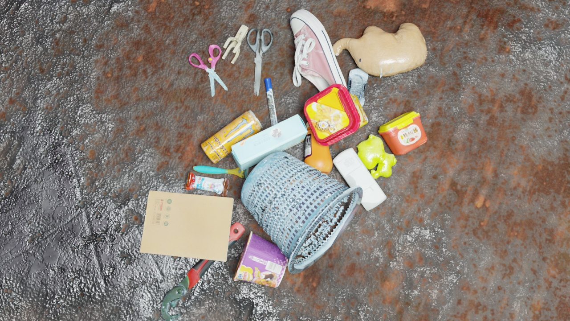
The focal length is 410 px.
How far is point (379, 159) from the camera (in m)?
0.955
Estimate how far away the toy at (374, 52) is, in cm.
99.0
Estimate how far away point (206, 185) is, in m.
0.958
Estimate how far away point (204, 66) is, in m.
1.014
